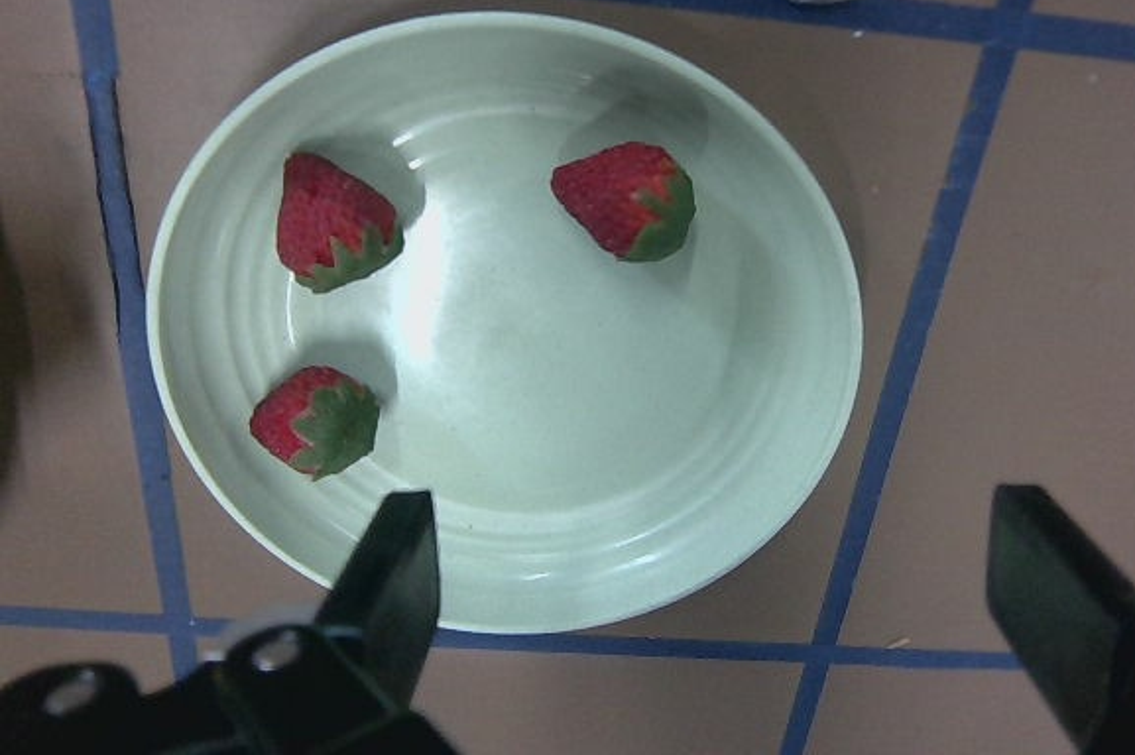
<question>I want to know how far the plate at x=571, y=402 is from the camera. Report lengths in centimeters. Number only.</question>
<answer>29</answer>
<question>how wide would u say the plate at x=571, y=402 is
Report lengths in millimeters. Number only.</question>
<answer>192</answer>
